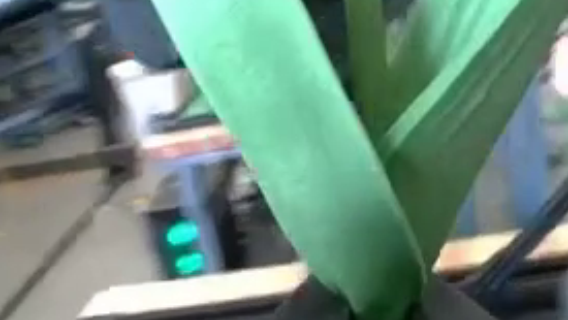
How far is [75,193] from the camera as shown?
4.50m

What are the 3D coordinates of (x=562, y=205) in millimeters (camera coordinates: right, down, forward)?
(304, 49, 714)

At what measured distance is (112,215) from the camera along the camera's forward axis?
3.94 metres

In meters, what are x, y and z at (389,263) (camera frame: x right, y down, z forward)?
(0.015, 0.014, 0.092)

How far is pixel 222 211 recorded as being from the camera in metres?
2.21

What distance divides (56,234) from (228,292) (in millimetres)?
3179

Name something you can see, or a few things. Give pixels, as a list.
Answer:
- long leaves (248, 52)

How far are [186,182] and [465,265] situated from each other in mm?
1193

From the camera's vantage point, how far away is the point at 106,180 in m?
4.64

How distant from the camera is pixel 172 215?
243.1 centimetres

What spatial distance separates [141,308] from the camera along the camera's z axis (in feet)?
2.98

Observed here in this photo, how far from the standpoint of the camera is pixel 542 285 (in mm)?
752

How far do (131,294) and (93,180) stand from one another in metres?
3.87

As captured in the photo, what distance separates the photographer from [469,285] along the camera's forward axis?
768 mm
